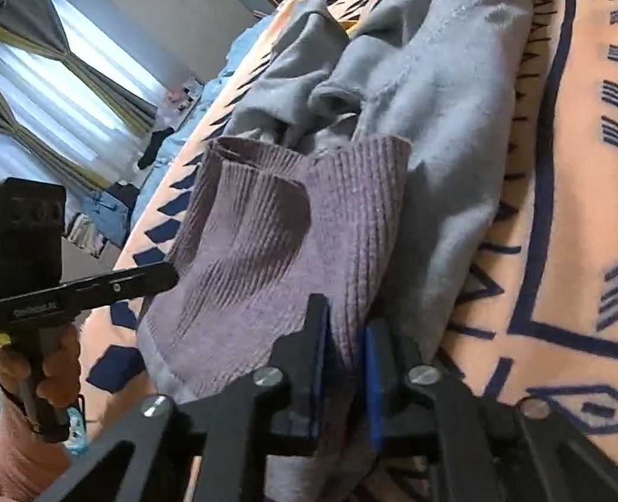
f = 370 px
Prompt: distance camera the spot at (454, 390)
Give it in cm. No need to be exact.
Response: 7 cm.

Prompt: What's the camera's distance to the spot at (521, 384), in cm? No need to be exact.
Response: 9 cm.

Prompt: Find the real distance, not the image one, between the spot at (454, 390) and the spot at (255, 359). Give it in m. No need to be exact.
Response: 0.08 m.

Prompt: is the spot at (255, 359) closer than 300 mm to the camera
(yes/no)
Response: Yes.

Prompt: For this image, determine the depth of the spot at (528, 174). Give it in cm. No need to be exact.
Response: 12 cm.

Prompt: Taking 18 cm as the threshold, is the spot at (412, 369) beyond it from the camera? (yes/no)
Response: No.

